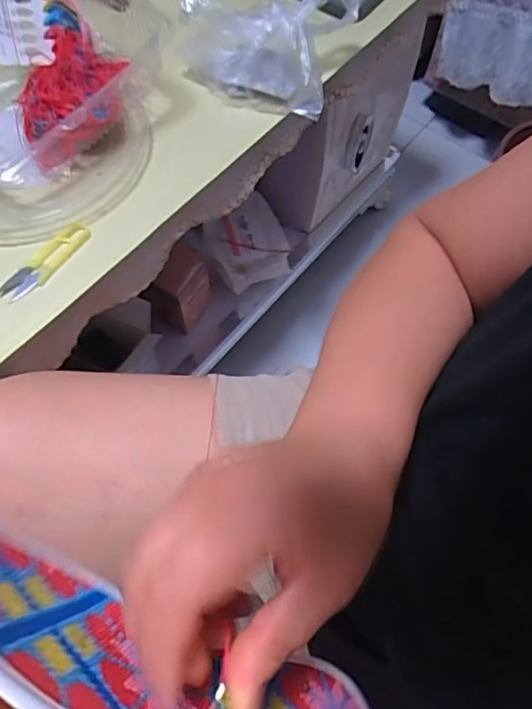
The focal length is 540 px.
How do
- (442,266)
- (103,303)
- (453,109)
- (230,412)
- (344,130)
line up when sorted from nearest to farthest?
(442,266) → (230,412) → (103,303) → (344,130) → (453,109)

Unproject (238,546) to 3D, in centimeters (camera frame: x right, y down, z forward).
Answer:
(-0.9, 6.1, 16.9)

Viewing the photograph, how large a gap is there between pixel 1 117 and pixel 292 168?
45.7cm

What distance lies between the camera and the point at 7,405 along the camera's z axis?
371 mm

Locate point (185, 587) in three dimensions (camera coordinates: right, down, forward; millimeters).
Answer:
(-25, 72, 164)

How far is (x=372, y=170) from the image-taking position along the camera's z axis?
3.361 feet

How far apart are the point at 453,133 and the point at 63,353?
120.5cm

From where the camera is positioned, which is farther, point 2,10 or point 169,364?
point 169,364

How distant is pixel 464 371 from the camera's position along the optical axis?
0.944 feet

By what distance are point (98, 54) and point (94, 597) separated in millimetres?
523

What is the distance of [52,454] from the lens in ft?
1.171

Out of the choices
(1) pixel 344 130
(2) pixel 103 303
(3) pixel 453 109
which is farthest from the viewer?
(3) pixel 453 109

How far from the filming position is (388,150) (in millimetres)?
1012

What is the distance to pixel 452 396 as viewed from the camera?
0.285 meters

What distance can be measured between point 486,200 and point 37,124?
1.282 ft

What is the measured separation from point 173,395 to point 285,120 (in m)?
0.328

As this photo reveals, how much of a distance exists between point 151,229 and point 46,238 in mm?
92

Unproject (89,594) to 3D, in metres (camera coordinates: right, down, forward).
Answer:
(-0.070, 0.096, 0.212)

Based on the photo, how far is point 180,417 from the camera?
39.5 centimetres

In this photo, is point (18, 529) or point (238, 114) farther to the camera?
point (238, 114)

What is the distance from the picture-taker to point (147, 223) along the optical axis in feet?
1.601

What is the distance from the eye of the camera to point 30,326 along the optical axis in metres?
0.441

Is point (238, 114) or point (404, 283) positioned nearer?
point (404, 283)
